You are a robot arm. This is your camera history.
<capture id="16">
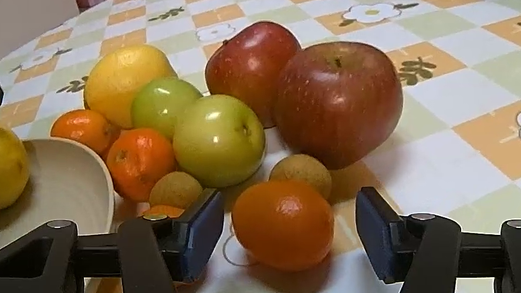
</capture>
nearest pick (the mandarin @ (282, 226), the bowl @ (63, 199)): the mandarin
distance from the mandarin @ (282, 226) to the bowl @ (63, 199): 15.2 cm
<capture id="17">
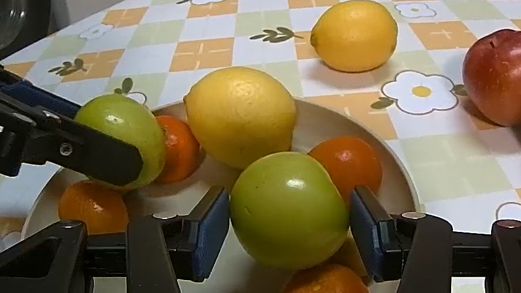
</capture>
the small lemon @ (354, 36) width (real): 6.5 cm
